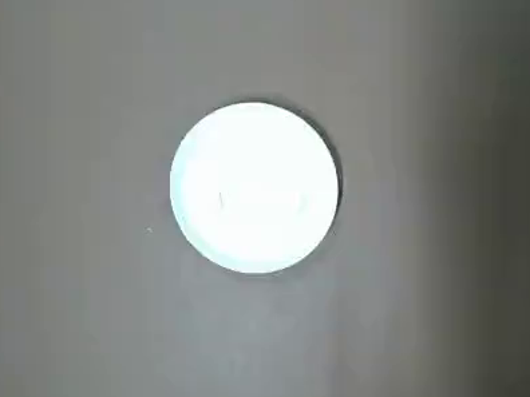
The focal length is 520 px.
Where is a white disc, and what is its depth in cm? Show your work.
Location: (254, 186)
Edge pixels: (170, 187), (339, 187)
Span in the image = 339 - 170 = 169 px
Actual span ≈ 18.8 cm
Depth = focal length * actual span / span in the image = 520 * 18.8 / 169 = 57.8 cm
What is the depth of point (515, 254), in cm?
57.9
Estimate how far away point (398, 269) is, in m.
0.589
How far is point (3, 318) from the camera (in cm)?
62.1
